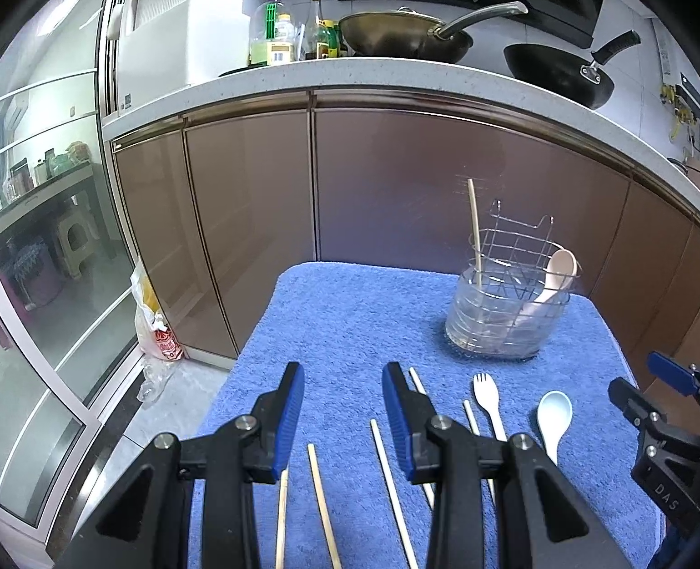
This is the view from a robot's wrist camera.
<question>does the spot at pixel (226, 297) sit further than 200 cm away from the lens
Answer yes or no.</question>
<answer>no</answer>
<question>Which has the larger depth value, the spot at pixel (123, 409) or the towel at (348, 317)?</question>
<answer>spot at pixel (123, 409)</answer>
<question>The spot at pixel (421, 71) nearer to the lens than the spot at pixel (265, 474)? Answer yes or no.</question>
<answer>no</answer>
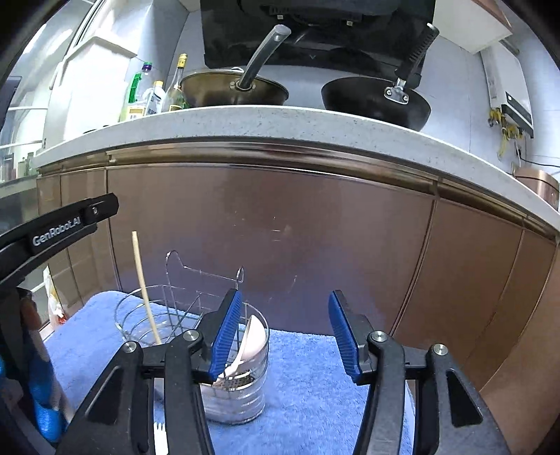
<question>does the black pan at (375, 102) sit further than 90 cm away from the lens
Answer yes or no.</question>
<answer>no</answer>
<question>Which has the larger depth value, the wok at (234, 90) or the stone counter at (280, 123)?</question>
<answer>wok</answer>
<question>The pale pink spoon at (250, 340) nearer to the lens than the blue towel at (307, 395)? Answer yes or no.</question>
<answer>yes</answer>
